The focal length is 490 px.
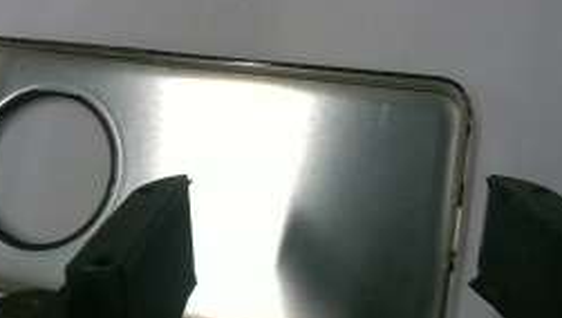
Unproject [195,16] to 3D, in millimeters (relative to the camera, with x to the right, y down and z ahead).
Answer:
(-27, -46, 161)

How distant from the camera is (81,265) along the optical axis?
6.4 cm

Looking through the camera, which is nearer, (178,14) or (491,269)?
(491,269)

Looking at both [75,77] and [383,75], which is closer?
[383,75]

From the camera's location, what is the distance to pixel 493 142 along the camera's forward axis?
132 millimetres

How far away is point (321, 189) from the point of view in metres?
0.14

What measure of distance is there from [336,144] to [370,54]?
0.03 metres

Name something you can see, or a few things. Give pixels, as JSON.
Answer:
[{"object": "clear phone case", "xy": [272, 184]}]

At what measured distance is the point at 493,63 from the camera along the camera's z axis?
0.14 metres

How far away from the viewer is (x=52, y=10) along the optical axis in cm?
17.5

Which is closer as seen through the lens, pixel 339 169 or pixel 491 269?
pixel 491 269

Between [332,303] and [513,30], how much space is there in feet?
0.30

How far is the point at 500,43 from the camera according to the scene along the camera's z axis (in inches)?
5.35

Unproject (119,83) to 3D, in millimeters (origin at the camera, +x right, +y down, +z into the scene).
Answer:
(-53, -25, 163)

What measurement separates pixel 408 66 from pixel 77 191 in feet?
0.37

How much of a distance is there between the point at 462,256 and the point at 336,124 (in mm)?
51

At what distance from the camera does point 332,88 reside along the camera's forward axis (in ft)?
0.48

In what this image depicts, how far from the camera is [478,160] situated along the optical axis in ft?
0.43
